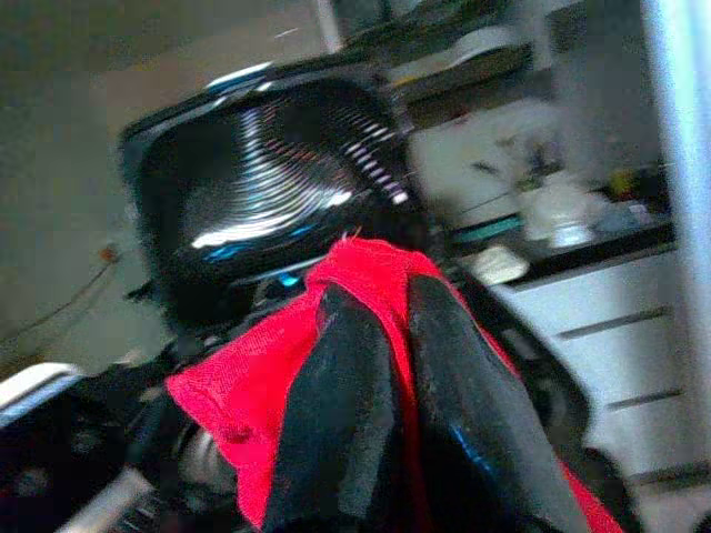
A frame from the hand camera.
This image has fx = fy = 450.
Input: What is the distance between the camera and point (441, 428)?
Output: 5.8 cm
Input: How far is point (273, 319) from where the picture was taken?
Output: 10.5 cm
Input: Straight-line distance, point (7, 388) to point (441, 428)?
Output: 14.3 cm
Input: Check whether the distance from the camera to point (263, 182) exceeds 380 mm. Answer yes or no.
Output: Yes
